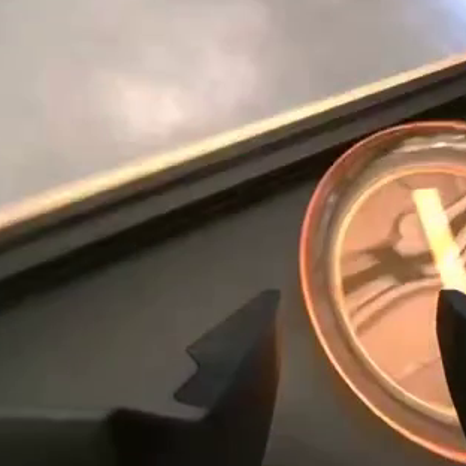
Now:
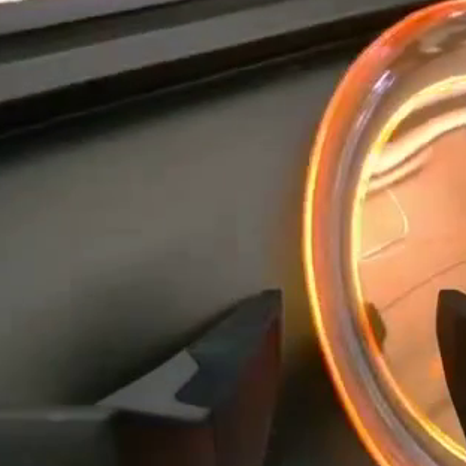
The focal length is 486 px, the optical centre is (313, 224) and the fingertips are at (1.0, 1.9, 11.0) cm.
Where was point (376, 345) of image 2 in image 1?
[357, 339]
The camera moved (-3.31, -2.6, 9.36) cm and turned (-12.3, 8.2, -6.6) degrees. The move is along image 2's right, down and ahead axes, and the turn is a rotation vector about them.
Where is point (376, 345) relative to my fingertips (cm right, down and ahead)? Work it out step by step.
Same point in image 1: (357, 339)
Lens distortion: small
Corrected for the turn = (357, 339) rotated by (12.3, -8.2, 6.6) degrees = (280, 233)
Parallax in y = 233 - 345 = -112 px
Pixels from centre = 233 - 224 = 9 px
Depth = (focal length * move down - pixels from centre * move ahead) / parallax = (486 * (-2.6) - 9 * 9.36) / (-112) = (-1263.6 - 84.24) / (-112) = -1347.84 / (-112) = 12.0 cm
Right of the camera = (x - centre x) * depth / focal length = (376 - 313) * 12.0 / 486 = 1.6 cm
Down from the camera = (y - centre y) * depth / focal length = (345 - 224) * 12.0 / 486 = 3.0 cm
Offset = (right, down, depth) - fingertips = (1.6, 3.0, 12.0) - (1.0, 1.9, 11.0) = (0.6, 1.1, 1.0) cm
If I closed now, would that point be between the fingertips? maybe
